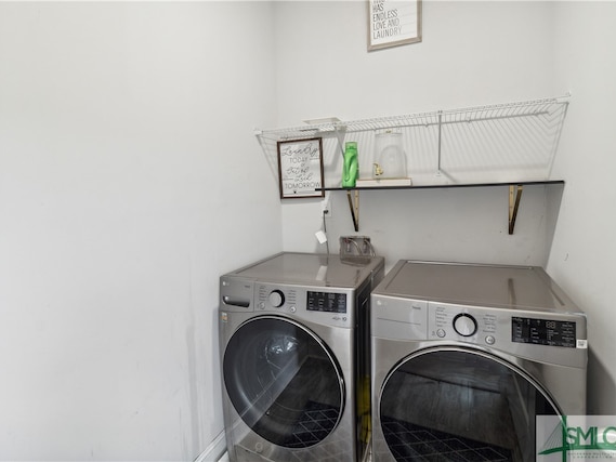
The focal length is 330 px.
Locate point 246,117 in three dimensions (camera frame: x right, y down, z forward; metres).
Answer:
(-0.34, -0.63, 1.83)

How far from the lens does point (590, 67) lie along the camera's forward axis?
1133 millimetres

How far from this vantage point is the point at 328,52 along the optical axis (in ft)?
6.64

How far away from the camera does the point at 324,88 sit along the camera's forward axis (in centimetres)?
205

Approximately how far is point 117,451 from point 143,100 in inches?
47.9

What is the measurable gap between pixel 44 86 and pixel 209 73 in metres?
0.79

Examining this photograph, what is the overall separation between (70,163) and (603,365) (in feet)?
5.61

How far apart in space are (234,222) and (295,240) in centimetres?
57

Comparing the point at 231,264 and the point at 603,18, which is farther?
the point at 231,264

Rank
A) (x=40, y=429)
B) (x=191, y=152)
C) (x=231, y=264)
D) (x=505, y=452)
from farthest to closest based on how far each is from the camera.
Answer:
(x=231, y=264) → (x=191, y=152) → (x=505, y=452) → (x=40, y=429)

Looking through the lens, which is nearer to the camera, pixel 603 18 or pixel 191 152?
pixel 603 18

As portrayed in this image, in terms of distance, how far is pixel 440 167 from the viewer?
6.01ft

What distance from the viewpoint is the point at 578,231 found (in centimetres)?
122

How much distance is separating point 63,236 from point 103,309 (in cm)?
27

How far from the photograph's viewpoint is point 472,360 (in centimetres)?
110

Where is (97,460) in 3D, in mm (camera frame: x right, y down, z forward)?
(-659, 719, 1027)

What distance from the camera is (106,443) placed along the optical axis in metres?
1.05

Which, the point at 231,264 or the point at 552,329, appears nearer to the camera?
the point at 552,329

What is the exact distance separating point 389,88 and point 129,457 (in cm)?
206

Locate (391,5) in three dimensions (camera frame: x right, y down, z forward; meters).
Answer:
(0.46, -1.25, 1.85)

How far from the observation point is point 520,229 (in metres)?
1.71

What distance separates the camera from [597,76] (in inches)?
42.5

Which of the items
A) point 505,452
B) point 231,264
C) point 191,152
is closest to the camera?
point 505,452
